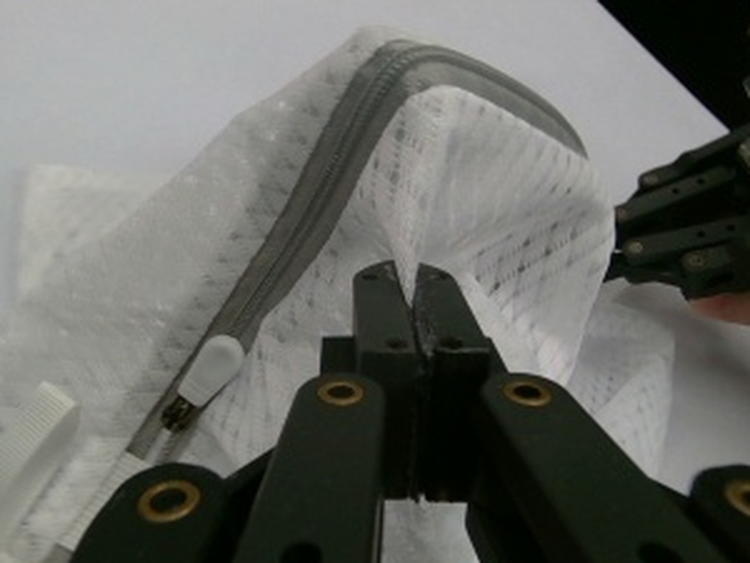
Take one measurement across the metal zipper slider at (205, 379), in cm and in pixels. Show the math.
Real size: about 3.4 cm
Opposite edges: (173, 429), (234, 337)
Apparent size = sqrt((234 - 173)^2 + (429 - 337)^2) = 110 px
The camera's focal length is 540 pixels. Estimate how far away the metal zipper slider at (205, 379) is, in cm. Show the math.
Distance from the camera = focal length * real size / apparent size = 540 * 3.4 / 110 = 16.7 cm
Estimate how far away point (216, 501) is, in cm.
5.8
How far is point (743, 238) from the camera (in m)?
0.20
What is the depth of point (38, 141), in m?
0.20
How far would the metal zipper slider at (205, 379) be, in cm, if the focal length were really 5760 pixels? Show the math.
Distance from the camera = focal length * real size / apparent size = 5760 * 3.4 / 110 = 178.0 cm
